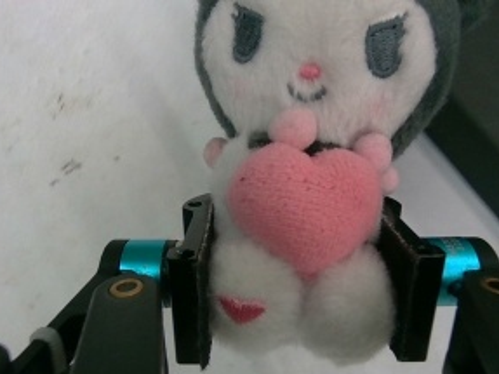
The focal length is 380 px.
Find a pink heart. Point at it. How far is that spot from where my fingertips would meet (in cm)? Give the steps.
Where the fingertips would meet: pixel (278, 230), depth ≈ 11.2 cm
Pink heart: pixel (306, 197), depth ≈ 5.7 cm
Ahead = object depth - fingertip depth = 5.7 - 11.2 = -5.5 cm
Right of the fingertips ≈ 0.0 cm
Down from the fingertips ≈ -0.8 cm
Distance = sqrt(ahead^2 + right^2 + down^2) = sqrt((-5.5)^2 + 0.0^2 + (-0.8)^2) = 5.6 cm
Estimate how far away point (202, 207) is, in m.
0.088
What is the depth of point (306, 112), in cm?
6.6
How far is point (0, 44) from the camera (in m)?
0.185
